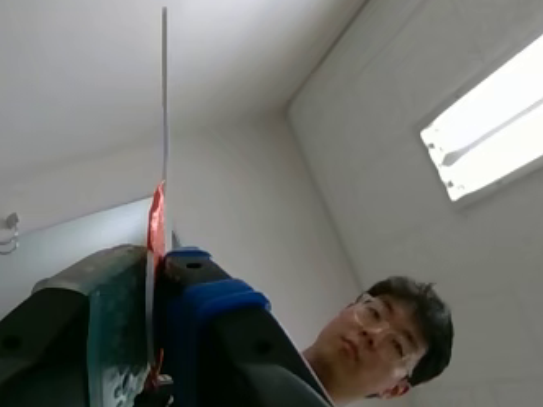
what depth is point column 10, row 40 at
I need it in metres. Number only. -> 1.61
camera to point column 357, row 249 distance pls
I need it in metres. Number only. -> 2.72
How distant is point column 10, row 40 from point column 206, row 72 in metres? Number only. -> 0.75
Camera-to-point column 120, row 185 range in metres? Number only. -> 2.62
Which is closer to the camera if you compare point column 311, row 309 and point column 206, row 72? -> point column 206, row 72
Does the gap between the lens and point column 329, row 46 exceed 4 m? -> no
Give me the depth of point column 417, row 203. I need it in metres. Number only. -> 2.26
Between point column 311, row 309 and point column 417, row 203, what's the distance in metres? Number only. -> 0.74
